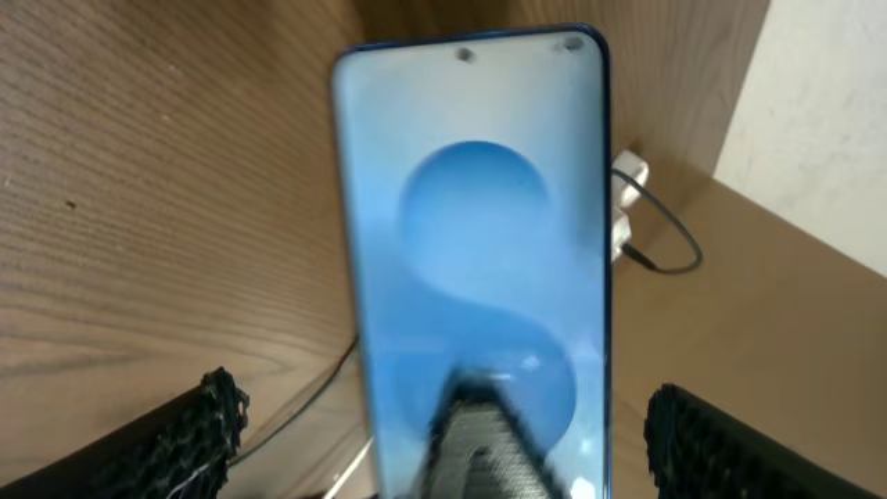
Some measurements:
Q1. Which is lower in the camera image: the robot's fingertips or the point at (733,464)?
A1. the point at (733,464)

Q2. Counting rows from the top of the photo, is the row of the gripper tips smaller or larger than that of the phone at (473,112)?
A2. larger

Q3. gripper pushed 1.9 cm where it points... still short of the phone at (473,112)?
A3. yes

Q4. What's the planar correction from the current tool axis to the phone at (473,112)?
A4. right 0.7 cm, up 5.3 cm

